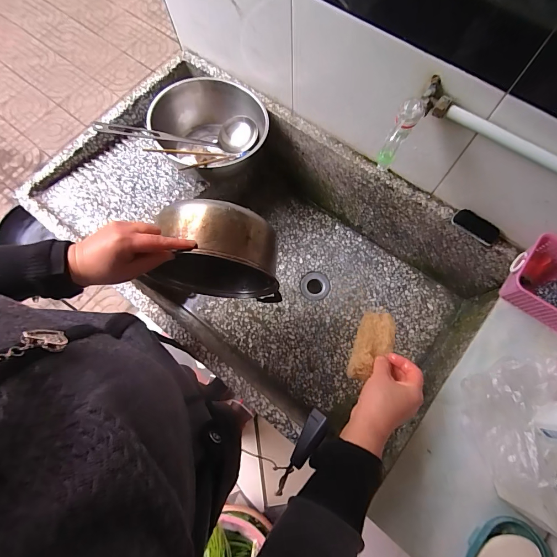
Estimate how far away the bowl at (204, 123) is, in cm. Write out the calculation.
Edges: (151, 103), (268, 133)
True span ~ 25.3 cm
Span in pixels = sqrt((268 - 151)**2 + (133 - 103)**2) = 121 px
Focal length ~ 320 px
Depth = focal length * true span / span in pixels = 320 * 25.3 / 121 = 66.9 cm
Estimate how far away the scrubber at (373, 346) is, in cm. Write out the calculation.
Edges: (382, 312), (363, 383)
True span ~ 11.0 cm
Span in pixels = sqrt((382 - 363)**2 + (383 - 312)**2) = 73 px
Depth = focal length * true span / span in pixels = 320 * 11.0 / 73 = 48.2 cm
